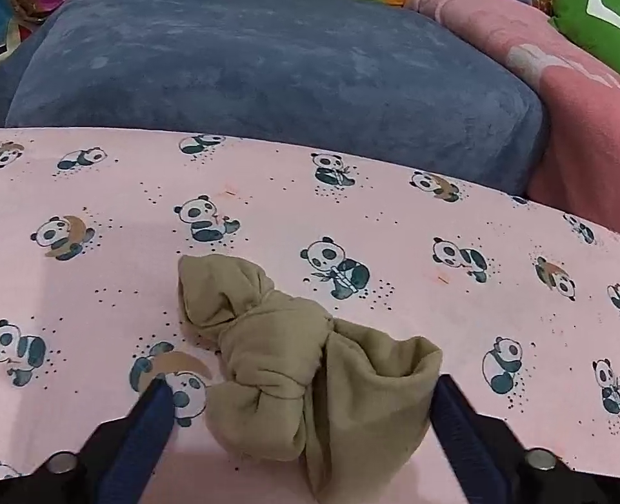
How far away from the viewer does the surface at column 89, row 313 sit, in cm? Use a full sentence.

In this image, the depth of the surface at column 89, row 313 is roughly 15.4 centimeters.

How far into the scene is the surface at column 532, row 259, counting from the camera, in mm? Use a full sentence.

The estimated depth of the surface at column 532, row 259 from the camera is 231 millimeters.

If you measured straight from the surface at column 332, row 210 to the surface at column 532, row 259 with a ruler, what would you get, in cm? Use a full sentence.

The distance of the surface at column 332, row 210 from the surface at column 532, row 259 is about 13.6 centimeters.

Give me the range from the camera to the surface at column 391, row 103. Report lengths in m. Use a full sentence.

The distance from the camera to the surface at column 391, row 103 is 0.421 meters.

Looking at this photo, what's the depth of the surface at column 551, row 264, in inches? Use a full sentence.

The z-distance from the camera to the surface at column 551, row 264 is 9.1 inches.

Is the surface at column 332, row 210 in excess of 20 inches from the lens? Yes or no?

no

